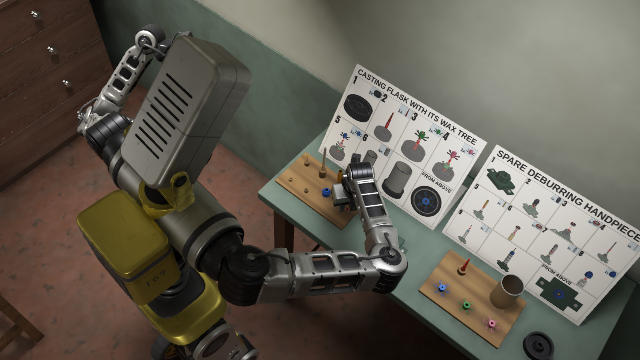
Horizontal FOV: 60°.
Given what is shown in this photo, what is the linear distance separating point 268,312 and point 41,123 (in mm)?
1301

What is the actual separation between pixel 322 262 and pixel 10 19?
1.682 meters

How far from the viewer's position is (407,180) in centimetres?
158.1

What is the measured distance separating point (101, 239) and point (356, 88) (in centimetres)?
83.1

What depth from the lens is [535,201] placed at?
1420mm

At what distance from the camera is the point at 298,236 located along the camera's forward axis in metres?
2.510

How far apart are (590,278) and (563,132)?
1.220ft

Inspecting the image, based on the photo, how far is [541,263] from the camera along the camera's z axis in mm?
1454

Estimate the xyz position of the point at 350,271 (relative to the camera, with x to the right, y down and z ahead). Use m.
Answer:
(0.060, 0.180, 1.098)

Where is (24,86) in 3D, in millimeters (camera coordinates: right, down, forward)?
(-1209, -382, 2288)

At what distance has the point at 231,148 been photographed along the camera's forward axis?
8.933 ft

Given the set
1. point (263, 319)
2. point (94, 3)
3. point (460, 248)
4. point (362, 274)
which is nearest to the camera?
point (362, 274)

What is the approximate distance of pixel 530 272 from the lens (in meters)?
1.476

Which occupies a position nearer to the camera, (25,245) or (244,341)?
(244,341)

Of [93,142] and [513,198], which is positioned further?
[513,198]

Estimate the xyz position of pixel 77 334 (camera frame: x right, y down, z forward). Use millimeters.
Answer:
(-958, 611, 2211)

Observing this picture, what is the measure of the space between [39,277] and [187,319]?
1346 mm

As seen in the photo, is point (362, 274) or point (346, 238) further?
point (346, 238)

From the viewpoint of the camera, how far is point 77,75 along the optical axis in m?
2.478

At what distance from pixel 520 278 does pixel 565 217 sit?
18.8 cm

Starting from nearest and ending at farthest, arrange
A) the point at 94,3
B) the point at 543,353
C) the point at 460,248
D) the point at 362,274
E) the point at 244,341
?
1. the point at 362,274
2. the point at 543,353
3. the point at 460,248
4. the point at 244,341
5. the point at 94,3

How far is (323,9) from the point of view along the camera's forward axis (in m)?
1.660

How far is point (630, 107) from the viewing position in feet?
4.002
